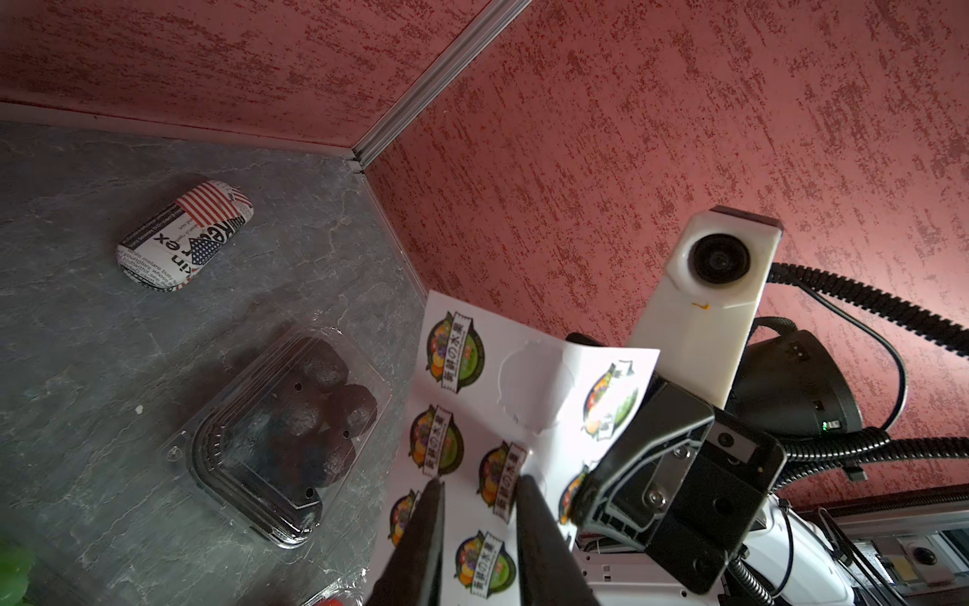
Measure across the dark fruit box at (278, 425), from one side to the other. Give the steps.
Physical span ≈ 14.6 cm
Edge pixels: (235, 379), (340, 490)
Span in pixels = √((340 − 235)² + (490 − 379)²) = 153 px
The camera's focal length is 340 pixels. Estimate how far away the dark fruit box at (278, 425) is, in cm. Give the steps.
Distance = focal length × physical span ÷ span in pixels = 340 × 14.6 ÷ 153 = 32.4 cm
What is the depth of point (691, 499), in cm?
15.4
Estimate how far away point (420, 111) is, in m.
0.711
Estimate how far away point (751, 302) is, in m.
0.141
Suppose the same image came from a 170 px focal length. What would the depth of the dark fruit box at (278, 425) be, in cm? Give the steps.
Distance = focal length × physical span ÷ span in pixels = 170 × 14.6 ÷ 153 = 16.2 cm
